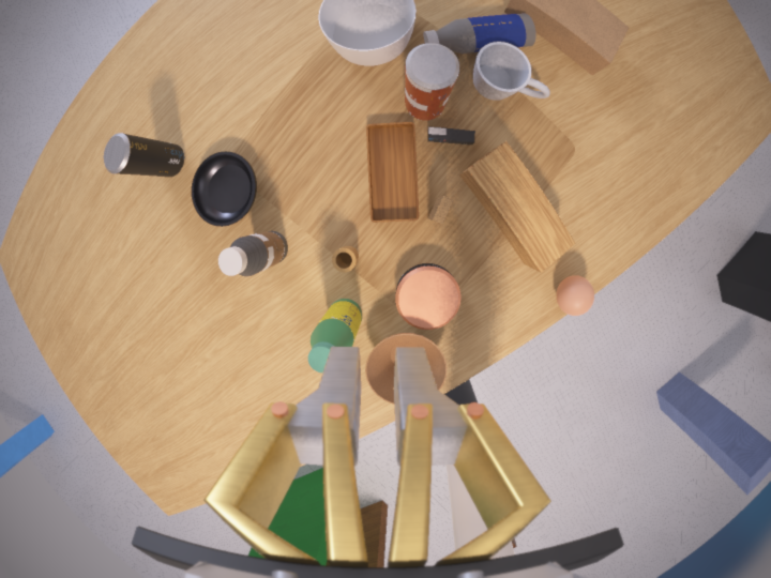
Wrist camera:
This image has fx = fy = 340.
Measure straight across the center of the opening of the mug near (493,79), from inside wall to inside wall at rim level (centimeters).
6.4
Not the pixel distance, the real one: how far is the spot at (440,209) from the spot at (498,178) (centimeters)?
7.9
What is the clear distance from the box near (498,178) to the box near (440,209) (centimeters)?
3.6
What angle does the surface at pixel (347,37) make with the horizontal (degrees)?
0
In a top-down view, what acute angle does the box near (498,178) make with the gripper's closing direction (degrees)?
50
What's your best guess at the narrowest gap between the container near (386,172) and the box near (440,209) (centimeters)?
1.3
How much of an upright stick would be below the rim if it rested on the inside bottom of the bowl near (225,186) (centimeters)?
2.1
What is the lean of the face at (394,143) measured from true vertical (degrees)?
90
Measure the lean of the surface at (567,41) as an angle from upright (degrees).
0
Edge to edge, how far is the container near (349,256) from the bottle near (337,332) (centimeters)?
4.5
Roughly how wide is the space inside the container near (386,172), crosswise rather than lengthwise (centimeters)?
5.7
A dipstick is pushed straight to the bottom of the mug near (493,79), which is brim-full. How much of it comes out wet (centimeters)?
5.5
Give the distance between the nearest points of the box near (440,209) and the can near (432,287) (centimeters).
5.5
